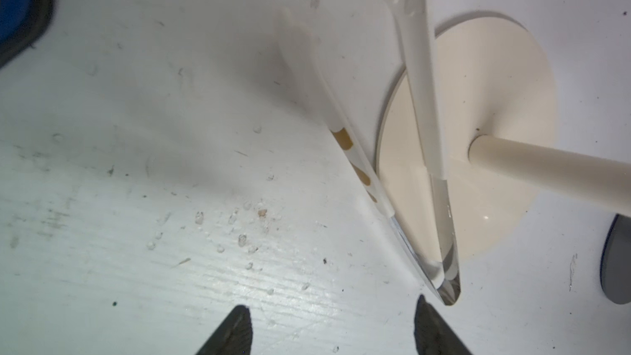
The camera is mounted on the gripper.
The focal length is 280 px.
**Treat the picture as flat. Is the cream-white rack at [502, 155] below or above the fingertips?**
In the picture, the cream-white rack at [502, 155] is above the fingertips.

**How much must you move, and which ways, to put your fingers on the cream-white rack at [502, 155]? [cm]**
9.0cm right, 2.2cm up and 7.3cm forward from the fingertips.

